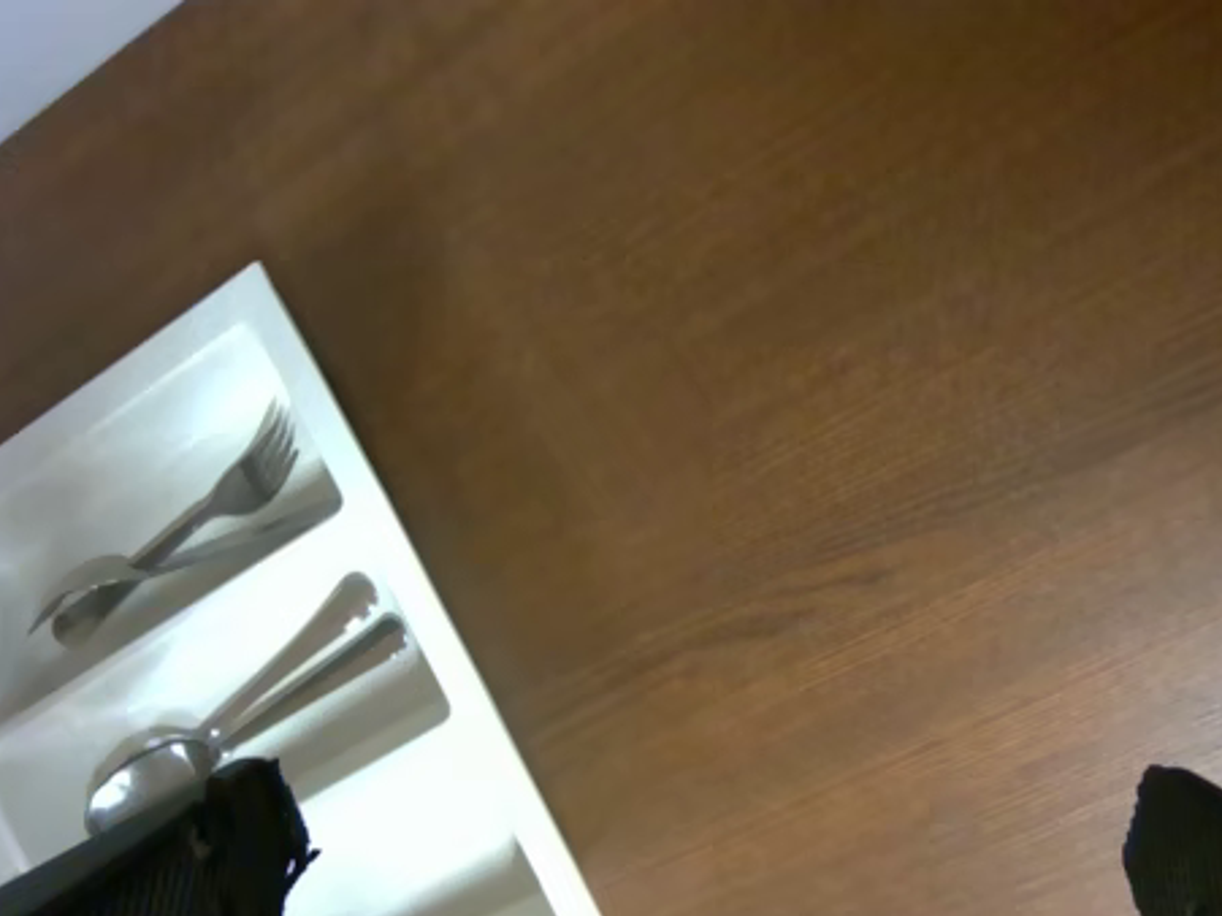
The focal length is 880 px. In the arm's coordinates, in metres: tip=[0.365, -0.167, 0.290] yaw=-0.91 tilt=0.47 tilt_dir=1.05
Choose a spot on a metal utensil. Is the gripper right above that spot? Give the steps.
Metal utensil: at (180, 757)
Where the gripper would land: (834, 565)
Gap right in the image ≈ -0.325 m
Gap up in the image ≈ -0.103 m
Image right, in the arm's axes = (cos(yaw), sin(yaw)) = (cos(-0.91), sin(-0.91)) = (0.614, -0.790)
Image up, in the arm's axes = (-sin(yaw), cos(yaw)) = (0.790, 0.614)
Move = gap right × image right + gap up × image up = -0.325 × (0.614, -0.790) + (-0.103) × (0.790, 0.614) = (-0.281, 0.194) m
Target = tip + move = (0.365, -0.167) + (-0.281, 0.194) = (0.084, 0.027) m
Length of the move = √((-0.281)² + 0.194²) = 0.341 m
Lined up (within 0.02 m)? 0.341 ≥ 0.02, so no
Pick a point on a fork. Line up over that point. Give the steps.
Fork: at (253, 483)
Where the gripper would land: (834, 565)
Gap right in the image ≈ -0.284 m
Gap up in the image ≈ 0.035 m
Image right, in the arm's axes = (cos(yaw), sin(yaw)) = (cos(-0.91), sin(-0.91)) = (0.614, -0.790)
Image up, in the arm's axes = (-sin(yaw), cos(yaw)) = (0.790, 0.614)
Move = gap right × image right + gap up × image up = -0.284 × (0.614, -0.790) + 0.035 × (0.790, 0.614) = (-0.147, 0.246) m
Target = tip + move = (0.365, -0.167) + (-0.147, 0.246) = (0.218, 0.079) m
Length of the move = √((-0.147)² + 0.246²) = 0.287 m
Lined up to begin with (within 0.02 m)? 0.287 ≥ 0.02, so no
